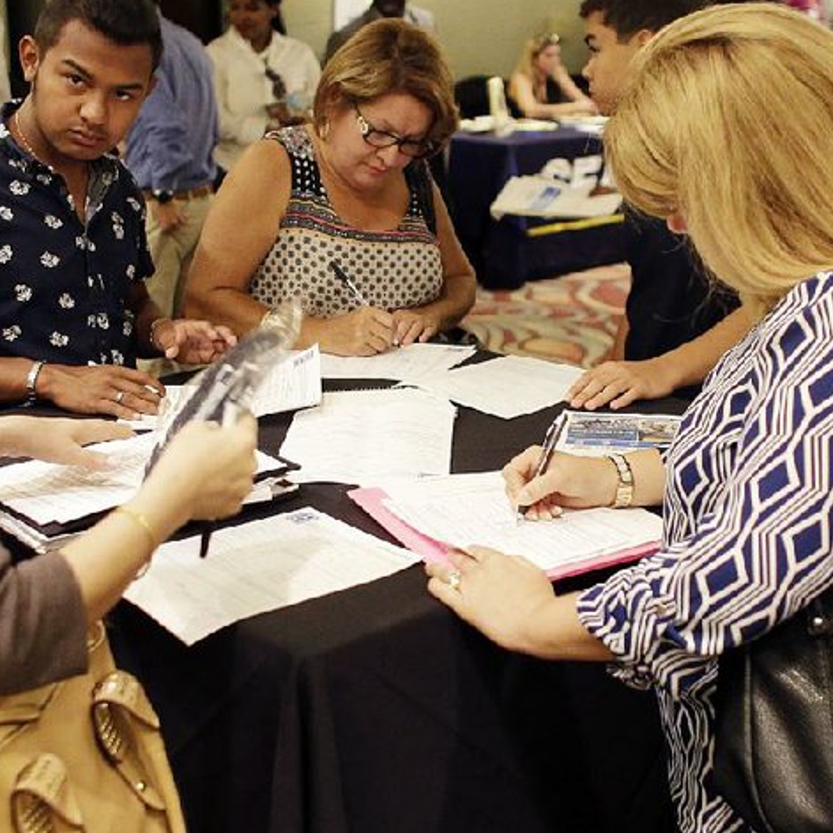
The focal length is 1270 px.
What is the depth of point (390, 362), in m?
2.299
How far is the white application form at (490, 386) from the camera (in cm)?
216.2
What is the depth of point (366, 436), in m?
1.856
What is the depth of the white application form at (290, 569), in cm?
140.1
